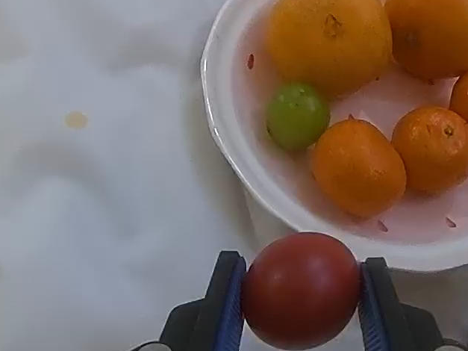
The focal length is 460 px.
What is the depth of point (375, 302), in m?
0.10
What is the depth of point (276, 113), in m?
0.21
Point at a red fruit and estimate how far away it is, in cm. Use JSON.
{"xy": [303, 281], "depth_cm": 10.6}
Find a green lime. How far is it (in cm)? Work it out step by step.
Pixel: (298, 116)
Edges: (275, 142), (316, 92)
Size in the image = √((316 - 275)² + (142 - 92)²) = 65 px
Real size ≈ 3.0 cm
Depth = focal length · real size / size in the image = 460 · 3.0 / 65 = 21.2 cm
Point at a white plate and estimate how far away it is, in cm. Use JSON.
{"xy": [456, 228], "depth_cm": 21.4}
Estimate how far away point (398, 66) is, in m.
0.26
